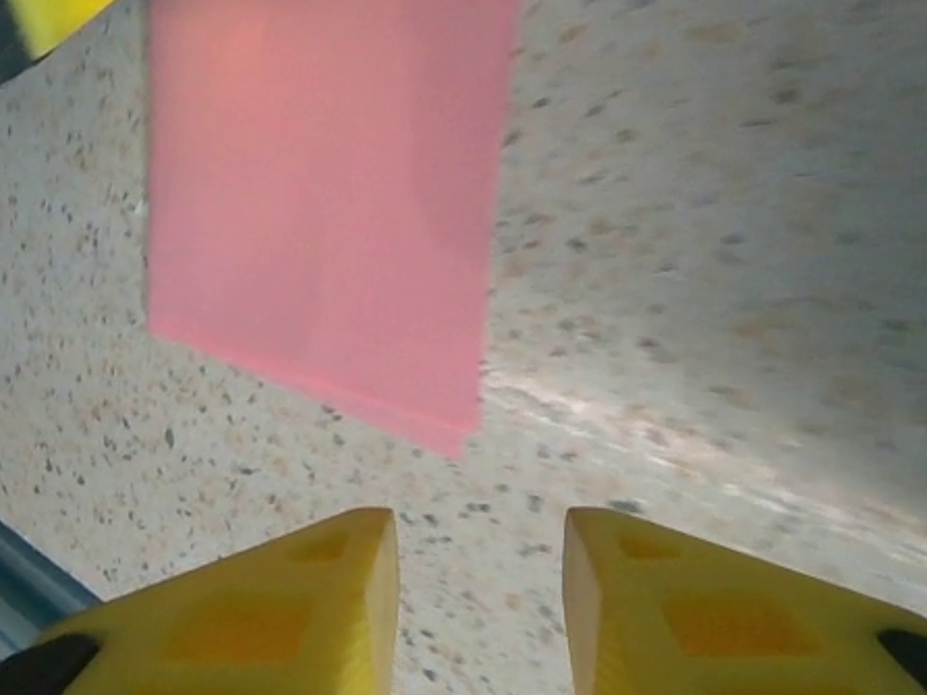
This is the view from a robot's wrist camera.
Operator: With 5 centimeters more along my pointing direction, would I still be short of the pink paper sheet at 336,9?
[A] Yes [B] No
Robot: A
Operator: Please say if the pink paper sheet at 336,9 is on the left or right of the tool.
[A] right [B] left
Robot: B
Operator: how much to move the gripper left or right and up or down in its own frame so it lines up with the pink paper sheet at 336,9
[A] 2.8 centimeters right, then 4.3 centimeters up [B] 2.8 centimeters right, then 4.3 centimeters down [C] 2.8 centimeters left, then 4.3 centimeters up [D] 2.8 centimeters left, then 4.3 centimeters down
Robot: C
